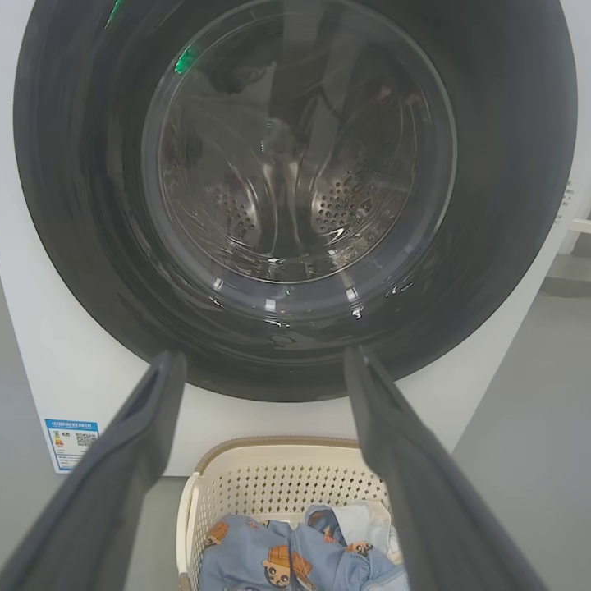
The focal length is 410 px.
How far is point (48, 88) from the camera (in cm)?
29.3
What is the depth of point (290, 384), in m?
0.45
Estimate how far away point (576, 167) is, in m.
0.38
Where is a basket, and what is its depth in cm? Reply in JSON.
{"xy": [277, 485], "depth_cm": 53.5}
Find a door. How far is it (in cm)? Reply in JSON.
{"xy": [80, 206], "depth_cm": 34.7}
